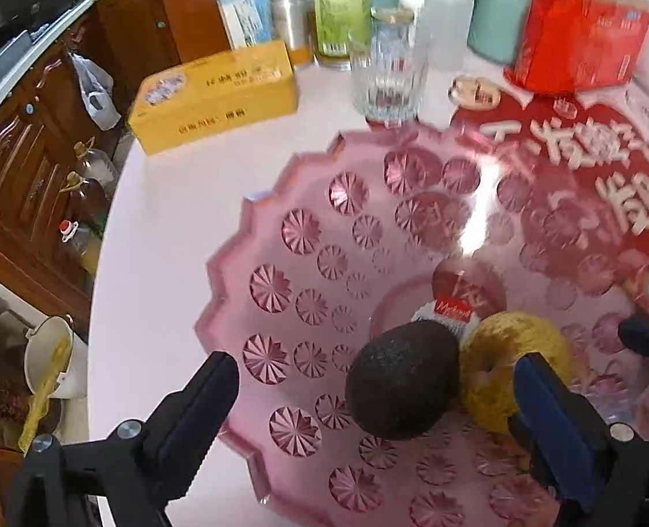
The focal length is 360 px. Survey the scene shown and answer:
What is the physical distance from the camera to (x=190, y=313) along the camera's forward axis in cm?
25.6

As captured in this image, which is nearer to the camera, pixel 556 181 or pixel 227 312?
pixel 227 312

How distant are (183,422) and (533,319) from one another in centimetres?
17.2

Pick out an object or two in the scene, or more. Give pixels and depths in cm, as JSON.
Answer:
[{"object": "avocado", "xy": [403, 379], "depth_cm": 16.1}]

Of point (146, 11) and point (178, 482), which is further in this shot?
point (146, 11)

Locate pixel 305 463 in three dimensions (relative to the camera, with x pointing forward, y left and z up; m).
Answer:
(0.154, 0.012, -0.098)

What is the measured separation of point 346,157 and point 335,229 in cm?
5.1

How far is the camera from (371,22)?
1.166ft

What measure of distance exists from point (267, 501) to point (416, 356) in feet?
0.329

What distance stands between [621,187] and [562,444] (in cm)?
36.0

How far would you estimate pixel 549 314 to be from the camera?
0.209 meters

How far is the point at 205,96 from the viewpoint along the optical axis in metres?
0.320

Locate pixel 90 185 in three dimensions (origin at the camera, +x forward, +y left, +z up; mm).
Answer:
(1092, 881, 280)

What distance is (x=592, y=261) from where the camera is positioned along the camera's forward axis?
193mm

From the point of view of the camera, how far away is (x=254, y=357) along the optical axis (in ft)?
0.605

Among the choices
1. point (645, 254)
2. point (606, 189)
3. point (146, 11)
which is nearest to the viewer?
point (645, 254)

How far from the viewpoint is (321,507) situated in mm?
134

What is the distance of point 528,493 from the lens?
13.1cm
